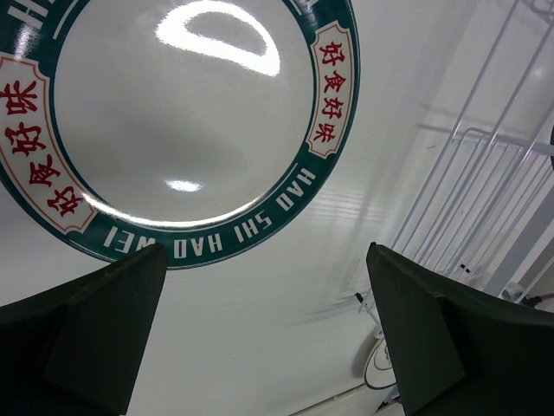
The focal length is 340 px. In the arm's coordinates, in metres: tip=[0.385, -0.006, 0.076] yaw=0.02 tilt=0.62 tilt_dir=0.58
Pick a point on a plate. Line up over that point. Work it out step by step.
Plate: pixel (183, 126)
Spot straight below the gripper: (209, 189)
Gap right in the image ≈ -0.010 m
Gap up in the image ≈ 0.039 m
Image right, in the arm's axes = (cos(yaw), sin(yaw)) = (cos(0.02), sin(0.02)) = (1.000, 0.020)
Image up, in the arm's axes = (-sin(yaw), cos(yaw)) = (-0.020, 1.000)
Move = gap right * image right + gap up * image up = -0.010 * (1.000, 0.020) + 0.039 * (-0.020, 1.000) = (-0.011, 0.039) m
New position = tip + move = (0.385, -0.006) + (-0.011, 0.039) = (0.374, 0.033) m
Distance to move = sqrt((-0.011)^2 + 0.039^2) = 0.041 m
Lined up already (within 0.02 m)? 0.041 >= 0.02, so no
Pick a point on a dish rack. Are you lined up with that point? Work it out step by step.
Dish rack: pixel (460, 227)
Spot straight below the gripper: (209, 189)
Gap right in the image ≈ 0.318 m
Gap up in the image ≈ -0.150 m
Image right, in the arm's axes = (cos(yaw), sin(yaw)) = (cos(0.02), sin(0.02)) = (1.000, 0.020)
Image up, in the arm's axes = (-sin(yaw), cos(yaw)) = (-0.020, 1.000)
Move = gap right * image right + gap up * image up = 0.318 * (1.000, 0.020) + (-0.150) * (-0.020, 1.000) = (0.321, -0.144) m
New position = tip + move = (0.385, -0.006) + (0.321, -0.144) = (0.706, -0.150) m
Distance to move = sqrt(0.321^2 + (-0.144)^2) = 0.352 m
Lined up (within 0.02 m)? 0.352 >= 0.02, so no
